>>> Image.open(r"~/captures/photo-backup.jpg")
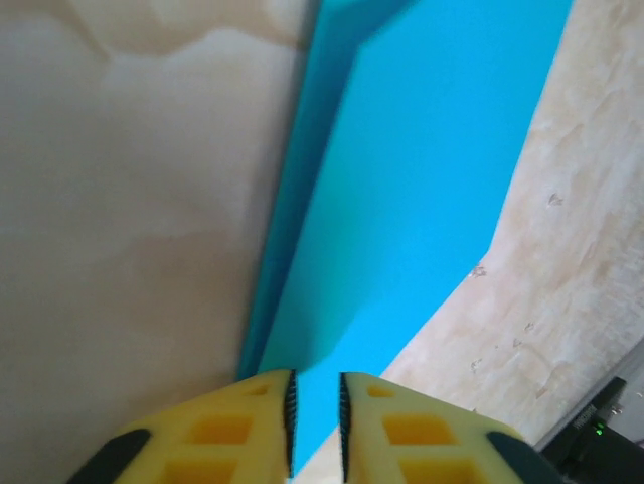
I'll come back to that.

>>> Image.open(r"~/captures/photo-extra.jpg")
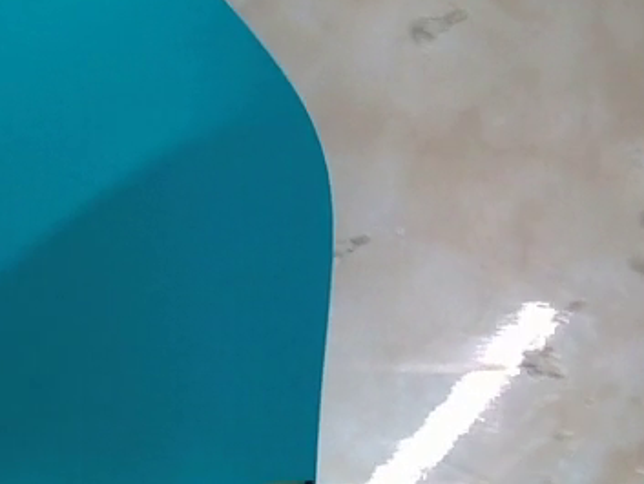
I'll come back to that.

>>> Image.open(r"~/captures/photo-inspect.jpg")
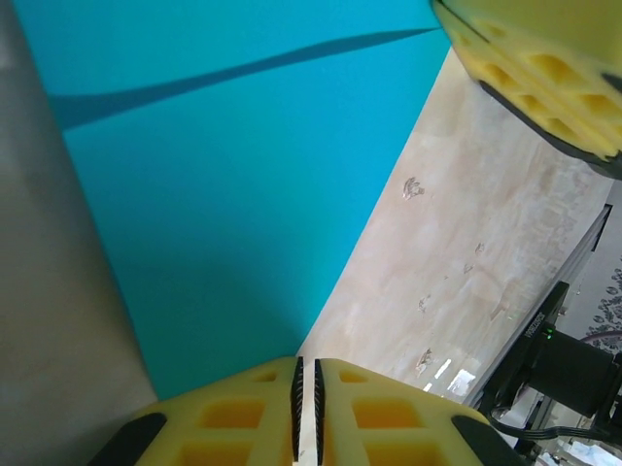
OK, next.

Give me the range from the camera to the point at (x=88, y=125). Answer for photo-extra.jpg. 133 mm.
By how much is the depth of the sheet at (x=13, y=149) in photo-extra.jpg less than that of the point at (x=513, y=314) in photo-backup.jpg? 53 mm.
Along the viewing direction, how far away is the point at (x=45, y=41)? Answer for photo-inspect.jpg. 40 mm.
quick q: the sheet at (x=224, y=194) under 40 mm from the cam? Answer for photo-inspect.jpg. No.
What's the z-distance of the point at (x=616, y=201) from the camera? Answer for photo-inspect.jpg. 543 mm.
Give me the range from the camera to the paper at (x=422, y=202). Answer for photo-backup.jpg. 107 mm.
